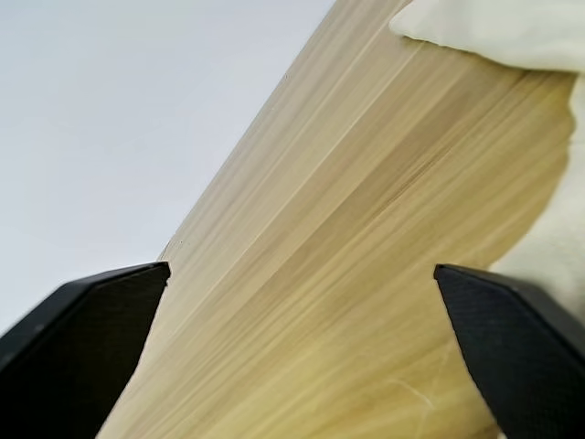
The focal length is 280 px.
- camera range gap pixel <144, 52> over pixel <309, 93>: 72 millimeters
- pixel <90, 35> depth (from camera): 419 millimeters
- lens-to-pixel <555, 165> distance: 111 millimeters
